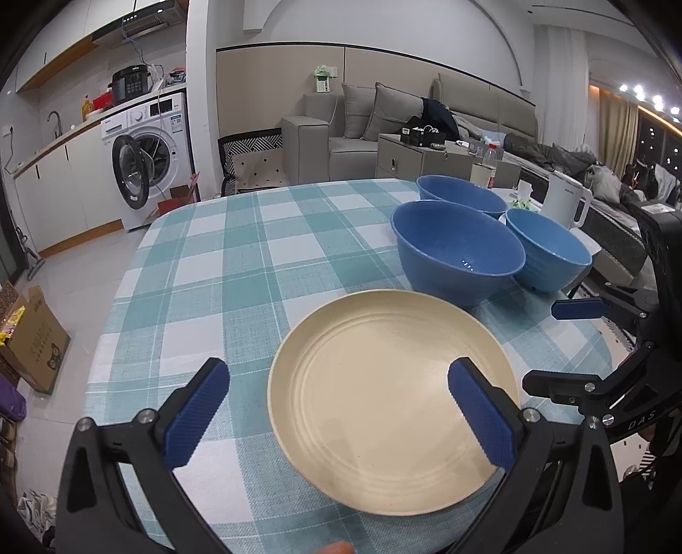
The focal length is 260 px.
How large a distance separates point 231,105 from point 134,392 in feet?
7.047

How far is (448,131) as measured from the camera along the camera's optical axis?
1498 mm

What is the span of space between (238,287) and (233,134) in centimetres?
197.4

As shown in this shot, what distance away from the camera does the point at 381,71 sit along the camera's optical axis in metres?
1.701

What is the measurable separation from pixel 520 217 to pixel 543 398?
30.6 cm

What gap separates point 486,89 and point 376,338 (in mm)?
3098

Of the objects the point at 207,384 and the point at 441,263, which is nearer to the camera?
the point at 207,384

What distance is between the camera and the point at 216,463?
15.3cm

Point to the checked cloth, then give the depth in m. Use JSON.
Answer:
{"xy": [238, 264], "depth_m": 0.355}

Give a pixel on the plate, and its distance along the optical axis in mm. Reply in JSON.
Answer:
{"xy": [383, 400], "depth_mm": 203}

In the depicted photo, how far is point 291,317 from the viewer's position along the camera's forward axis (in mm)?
282

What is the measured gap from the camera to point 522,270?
1.019ft

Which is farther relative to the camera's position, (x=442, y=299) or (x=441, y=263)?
(x=442, y=299)

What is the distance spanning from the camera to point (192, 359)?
229 millimetres

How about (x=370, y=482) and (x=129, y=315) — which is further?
(x=129, y=315)

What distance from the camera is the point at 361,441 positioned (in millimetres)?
174

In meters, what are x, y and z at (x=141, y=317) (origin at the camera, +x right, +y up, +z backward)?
(-0.254, -0.044, -0.264)

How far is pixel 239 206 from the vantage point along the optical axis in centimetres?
51.5

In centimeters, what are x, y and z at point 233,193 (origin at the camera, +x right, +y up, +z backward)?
(-77.2, 65.6, -172.0)
